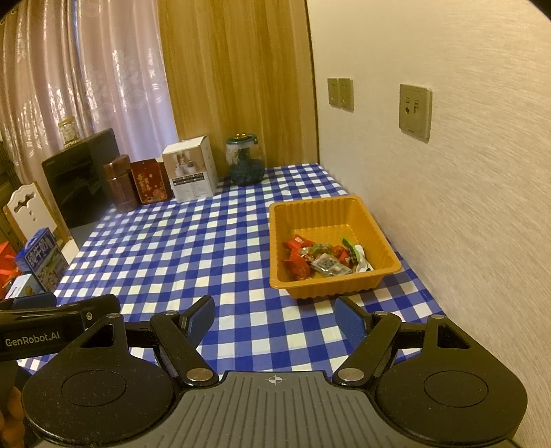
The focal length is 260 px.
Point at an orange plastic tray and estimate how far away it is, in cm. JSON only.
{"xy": [330, 210], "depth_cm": 58.8}
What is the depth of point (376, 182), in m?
0.553
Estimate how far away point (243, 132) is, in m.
0.852
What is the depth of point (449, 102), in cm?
26.0
